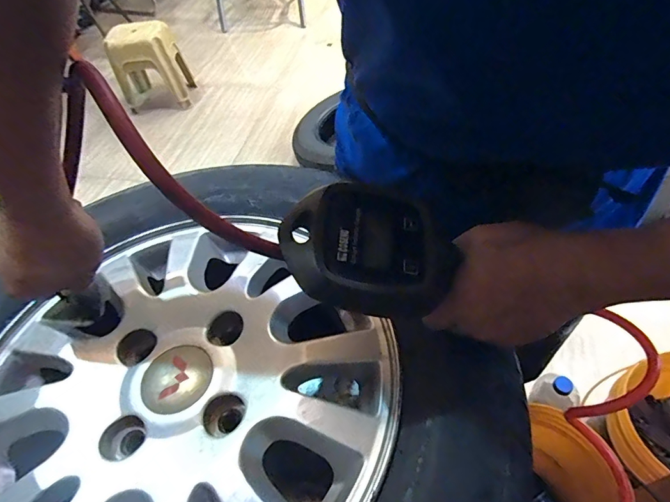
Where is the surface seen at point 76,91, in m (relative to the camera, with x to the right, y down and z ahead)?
(-0.193, -0.120, 0.338)

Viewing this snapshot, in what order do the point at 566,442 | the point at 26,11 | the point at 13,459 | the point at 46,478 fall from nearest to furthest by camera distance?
1. the point at 26,11
2. the point at 46,478
3. the point at 13,459
4. the point at 566,442

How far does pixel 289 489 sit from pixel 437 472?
23.9cm

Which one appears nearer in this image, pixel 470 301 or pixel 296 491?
pixel 470 301

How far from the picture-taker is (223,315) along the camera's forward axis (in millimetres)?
430

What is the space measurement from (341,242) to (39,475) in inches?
11.71

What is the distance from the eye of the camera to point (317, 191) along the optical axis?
31.0 centimetres

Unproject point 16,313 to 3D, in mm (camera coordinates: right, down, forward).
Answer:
(-321, 64, 462)

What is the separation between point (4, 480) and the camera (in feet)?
1.302

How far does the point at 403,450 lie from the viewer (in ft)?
1.047

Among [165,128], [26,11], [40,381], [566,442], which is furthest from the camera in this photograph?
[165,128]

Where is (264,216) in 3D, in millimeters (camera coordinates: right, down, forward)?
(-79, -40, 501)

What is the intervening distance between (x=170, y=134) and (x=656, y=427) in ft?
7.674

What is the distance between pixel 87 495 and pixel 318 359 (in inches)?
7.71

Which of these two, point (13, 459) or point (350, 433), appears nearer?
point (350, 433)

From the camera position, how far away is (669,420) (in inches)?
35.85

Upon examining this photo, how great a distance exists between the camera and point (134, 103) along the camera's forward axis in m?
2.473

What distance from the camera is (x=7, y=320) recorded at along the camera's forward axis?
0.457 meters

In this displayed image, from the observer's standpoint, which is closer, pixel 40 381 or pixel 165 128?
pixel 40 381

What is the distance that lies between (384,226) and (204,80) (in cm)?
263.8

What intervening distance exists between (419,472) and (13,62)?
1.272ft

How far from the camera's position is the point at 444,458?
0.305 meters

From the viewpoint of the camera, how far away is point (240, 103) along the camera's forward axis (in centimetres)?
239.0
